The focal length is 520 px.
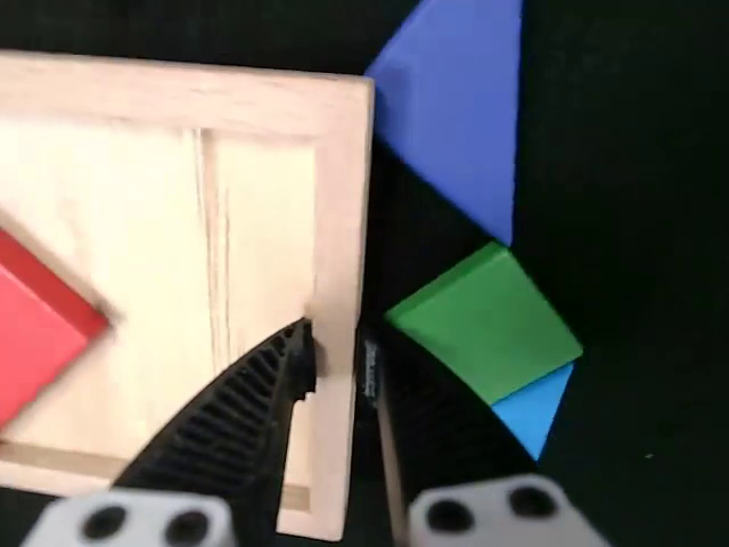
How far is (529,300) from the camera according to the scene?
12.4 centimetres

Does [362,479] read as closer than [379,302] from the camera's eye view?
No

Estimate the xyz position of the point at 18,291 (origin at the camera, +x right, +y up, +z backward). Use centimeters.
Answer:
(-8.6, -0.7, -13.1)

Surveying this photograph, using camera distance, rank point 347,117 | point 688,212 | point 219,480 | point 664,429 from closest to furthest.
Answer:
point 219,480 < point 347,117 < point 688,212 < point 664,429

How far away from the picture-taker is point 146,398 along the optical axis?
150mm

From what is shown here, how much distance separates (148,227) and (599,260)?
0.11 meters

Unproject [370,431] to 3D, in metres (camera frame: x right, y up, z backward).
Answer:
(0.004, -0.051, -0.158)

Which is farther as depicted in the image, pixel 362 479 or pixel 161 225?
pixel 362 479

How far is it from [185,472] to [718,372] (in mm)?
141

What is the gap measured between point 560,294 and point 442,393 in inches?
2.02

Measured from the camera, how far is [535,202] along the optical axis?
12.2cm

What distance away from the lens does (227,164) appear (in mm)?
115

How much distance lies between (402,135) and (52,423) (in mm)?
136

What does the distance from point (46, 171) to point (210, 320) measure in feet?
0.17

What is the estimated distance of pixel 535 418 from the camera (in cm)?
14.6

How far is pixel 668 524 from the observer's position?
0.17m

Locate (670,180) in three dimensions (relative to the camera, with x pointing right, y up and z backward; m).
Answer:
(0.072, 0.019, -0.119)

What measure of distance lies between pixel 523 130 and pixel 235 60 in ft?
0.21

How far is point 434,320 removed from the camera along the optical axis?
0.13 m

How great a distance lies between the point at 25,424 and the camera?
0.16 m

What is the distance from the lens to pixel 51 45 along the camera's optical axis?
11.0 cm

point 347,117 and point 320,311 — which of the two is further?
point 320,311

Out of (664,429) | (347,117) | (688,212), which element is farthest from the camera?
(664,429)
